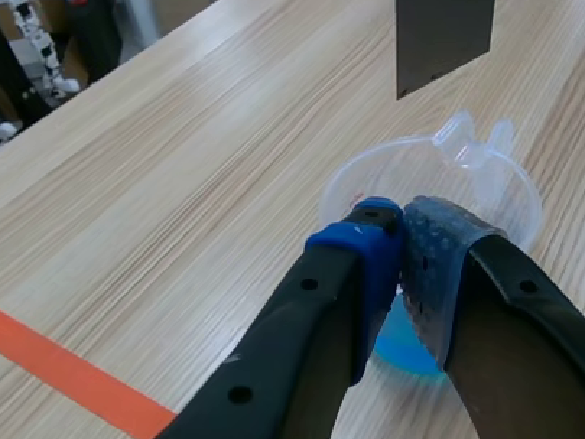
Tell me: the surface at (298,247) or the surface at (572,329), which is nearer the camera? Answer: surface at (572,329)
Verify: the surface at (70,70) has smaller depth from the camera than the surface at (101,351). Answer: no
Which is more close to camera, the surface at (308,272) or the surface at (145,334)? Answer: surface at (308,272)
how far is the surface at (298,247) from the surface at (101,351) in real life
Answer in centimetres. A rough figure will do. Leave out the unit. Answer: 13
What depth would a depth sensor at the camera report for the surface at (52,425) in centimetres? A rough figure will do. Leave out the unit. Answer: 29
